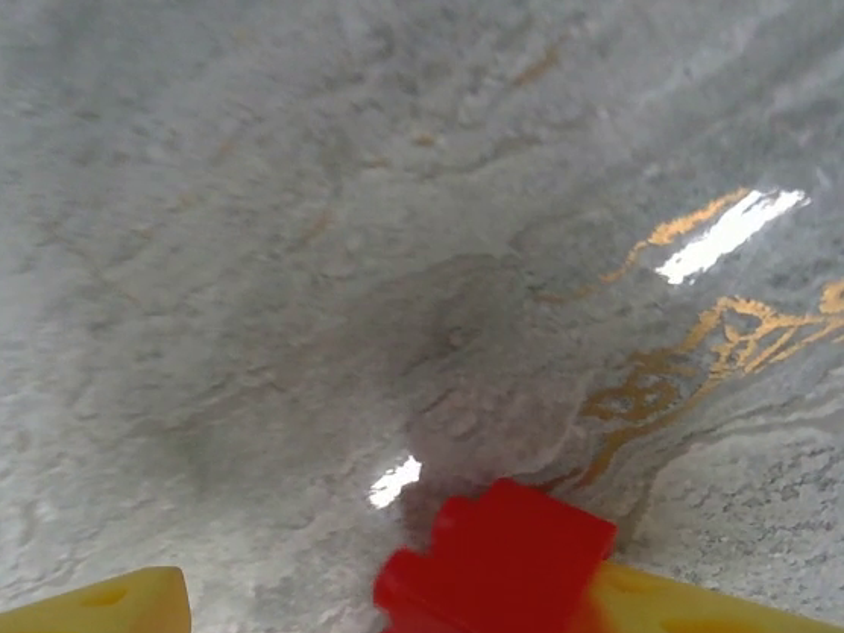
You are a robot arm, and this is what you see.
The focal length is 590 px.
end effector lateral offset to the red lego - 1.8 cm right
